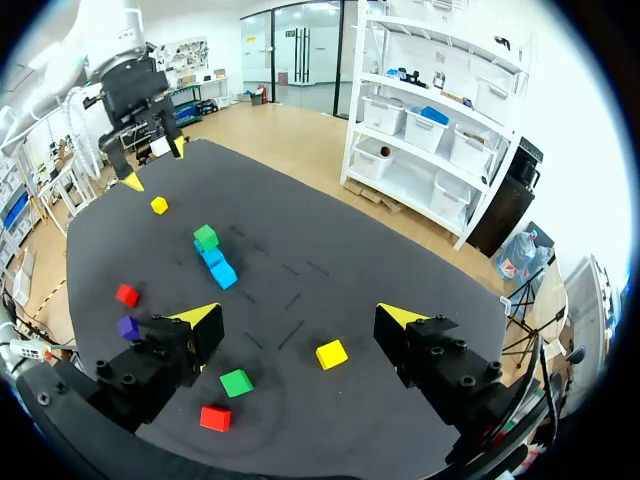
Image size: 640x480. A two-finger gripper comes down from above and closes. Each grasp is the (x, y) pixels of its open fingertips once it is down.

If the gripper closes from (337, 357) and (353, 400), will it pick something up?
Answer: No

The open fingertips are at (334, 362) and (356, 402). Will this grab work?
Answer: No

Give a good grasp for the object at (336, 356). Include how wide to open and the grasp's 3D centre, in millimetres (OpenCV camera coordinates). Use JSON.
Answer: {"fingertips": [[312, 364], [347, 349]], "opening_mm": 53, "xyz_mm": [32, 169, 252]}

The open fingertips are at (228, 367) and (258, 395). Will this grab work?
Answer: Yes

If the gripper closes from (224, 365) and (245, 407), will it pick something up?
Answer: Yes

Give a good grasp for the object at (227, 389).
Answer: [[223, 390], [257, 376]]

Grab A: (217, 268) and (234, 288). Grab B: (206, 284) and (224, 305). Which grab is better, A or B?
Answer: A

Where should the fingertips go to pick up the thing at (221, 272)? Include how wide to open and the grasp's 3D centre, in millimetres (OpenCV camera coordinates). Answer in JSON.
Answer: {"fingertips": [[219, 300], [235, 258]], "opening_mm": 85, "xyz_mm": [-132, 76, 330]}

